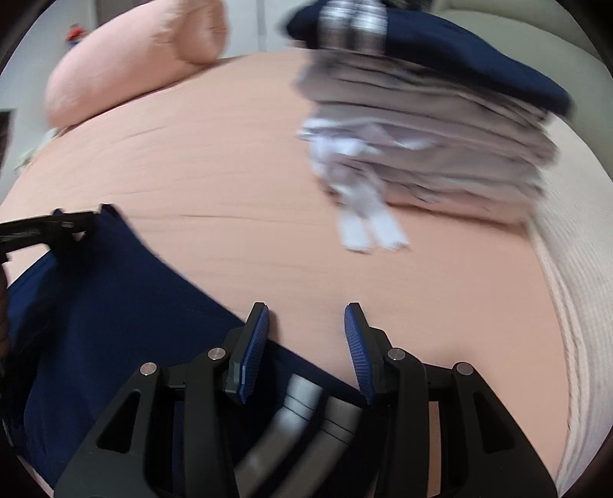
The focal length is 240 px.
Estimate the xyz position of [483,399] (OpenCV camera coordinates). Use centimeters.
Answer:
(5.7, 4.7, 4.8)

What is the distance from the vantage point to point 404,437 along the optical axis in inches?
1.56

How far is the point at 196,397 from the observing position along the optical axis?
50mm

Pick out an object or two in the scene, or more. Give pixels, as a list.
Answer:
- pink pillow (134, 61)

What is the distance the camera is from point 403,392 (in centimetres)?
5.4

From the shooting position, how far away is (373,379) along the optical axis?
0.213ft

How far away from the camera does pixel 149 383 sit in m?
0.053

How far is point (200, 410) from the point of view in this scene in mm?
46

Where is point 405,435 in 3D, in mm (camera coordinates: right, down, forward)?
(24, 44, 40)

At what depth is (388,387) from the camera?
6.1 cm

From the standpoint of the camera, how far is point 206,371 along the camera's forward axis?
0.204 feet
